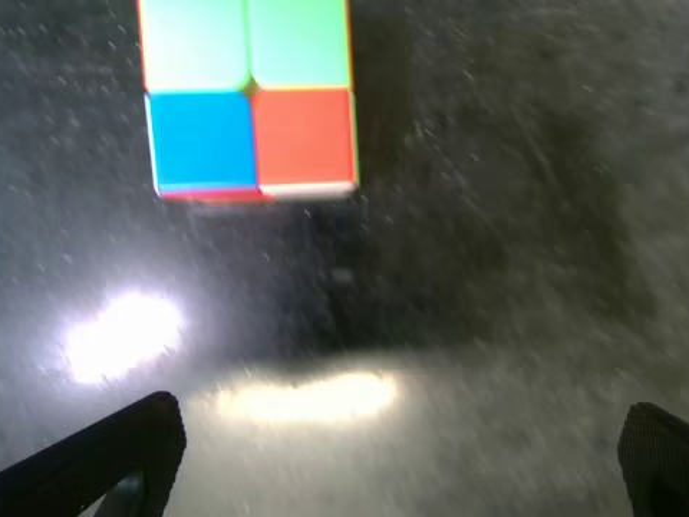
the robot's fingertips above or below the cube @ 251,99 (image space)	below
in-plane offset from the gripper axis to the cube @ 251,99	4 cm to the left, 5 cm up
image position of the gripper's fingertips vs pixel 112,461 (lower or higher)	higher
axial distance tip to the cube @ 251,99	5 cm
